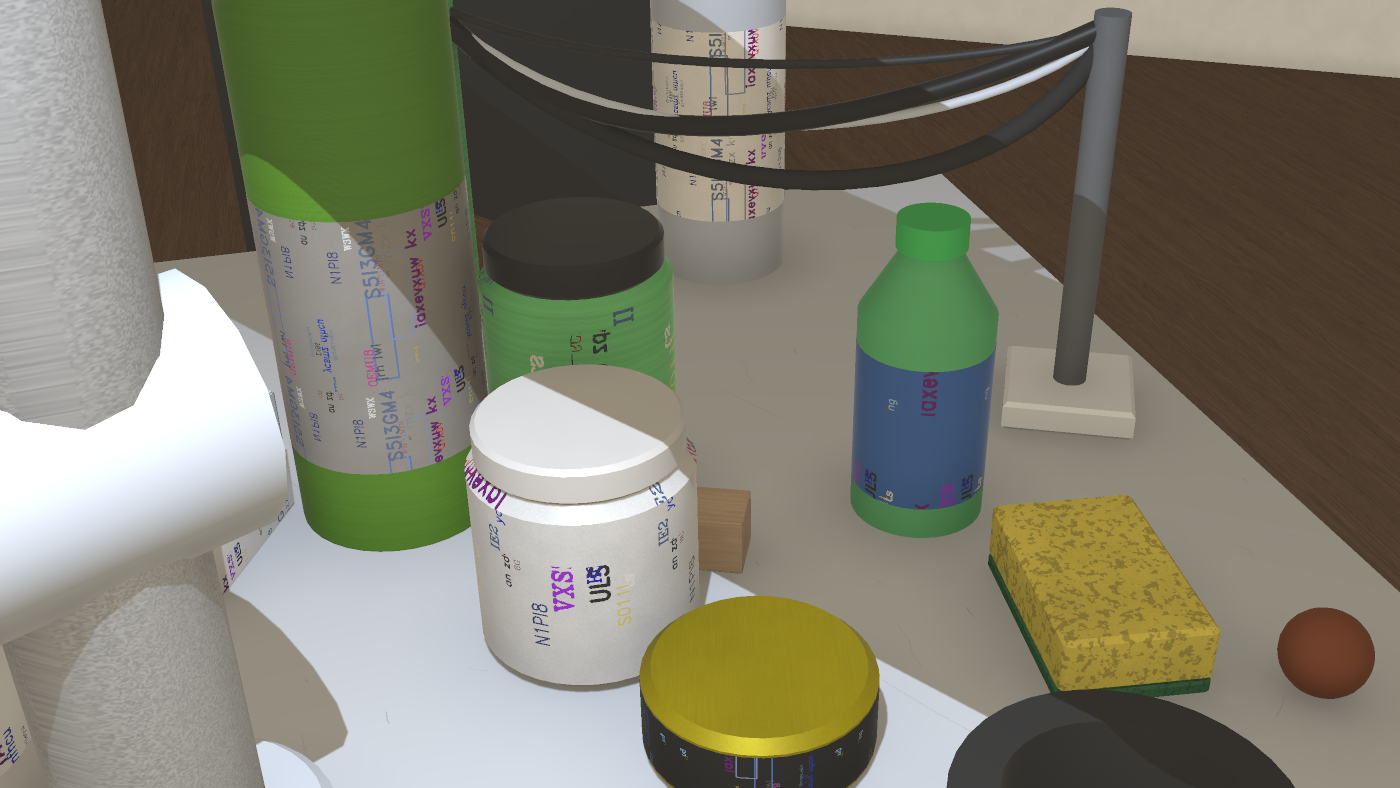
Identify the one closer to the camera: the bottle located at <923, 381> or the jar located at <582, 520>. the jar
Between the can located at <759, 697> and point <964, 249>, which is at greater depth? point <964, 249>
Distance from the bottle located at <923, 381> to the jar located at <582, 520>? No need to be exact. 0.17 m
At what distance from the camera does point <116, 89> appear? No need to be exact. 0.35 m
